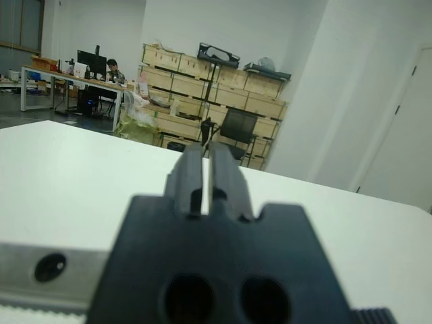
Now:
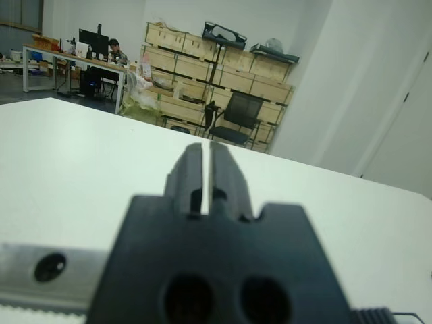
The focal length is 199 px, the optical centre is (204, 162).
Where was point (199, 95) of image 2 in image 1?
[195, 112]
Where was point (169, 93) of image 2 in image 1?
[165, 110]
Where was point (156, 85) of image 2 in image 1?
[153, 103]
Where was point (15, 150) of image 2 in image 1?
[9, 176]
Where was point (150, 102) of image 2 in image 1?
[147, 119]
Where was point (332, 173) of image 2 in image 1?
[328, 188]
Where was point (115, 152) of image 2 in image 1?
[111, 175]
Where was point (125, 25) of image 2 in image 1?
[122, 47]
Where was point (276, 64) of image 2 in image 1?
[269, 81]
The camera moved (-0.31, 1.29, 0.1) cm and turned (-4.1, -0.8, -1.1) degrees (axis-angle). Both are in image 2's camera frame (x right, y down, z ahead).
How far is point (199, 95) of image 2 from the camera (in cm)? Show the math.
Same point in image 1: (195, 112)
Lens distortion: small
Without the rotation = (195, 112) rotated by (4.1, 0.8, 1.1) degrees = (199, 96)
Parallax in y = 96 - 95 = 1 px, too small to triangulate
Depth ≈ 280.7 cm
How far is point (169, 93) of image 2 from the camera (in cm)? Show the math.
Same point in image 1: (165, 110)
Lens distortion: small
Without the rotation = (165, 110) rotated by (4.1, 0.8, 1.1) degrees = (168, 94)
Parallax in x = 168 - 169 = -1 px, too small to triangulate
Depth ≈ 262.5 cm
